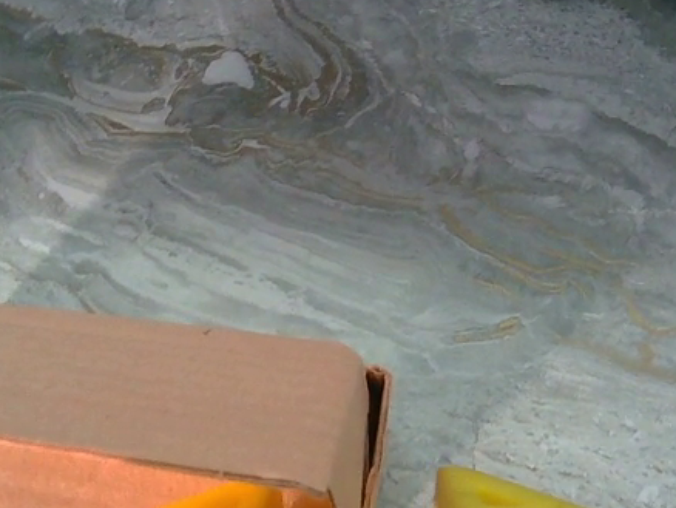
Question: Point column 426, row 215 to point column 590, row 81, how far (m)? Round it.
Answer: ~0.09 metres

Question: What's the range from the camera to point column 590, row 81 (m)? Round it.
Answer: ~0.24 metres

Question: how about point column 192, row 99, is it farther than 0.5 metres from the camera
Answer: no

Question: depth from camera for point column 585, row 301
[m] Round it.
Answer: ~0.21 metres

